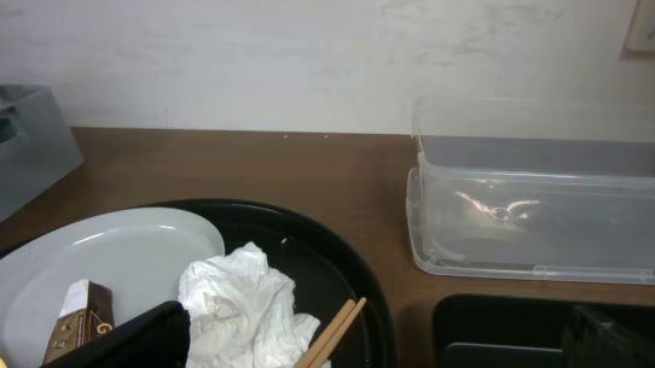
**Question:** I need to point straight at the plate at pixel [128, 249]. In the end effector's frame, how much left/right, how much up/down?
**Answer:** left by 229 mm, then down by 137 mm

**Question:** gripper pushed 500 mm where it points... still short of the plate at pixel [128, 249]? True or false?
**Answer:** false

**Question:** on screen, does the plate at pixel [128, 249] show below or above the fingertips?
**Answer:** above

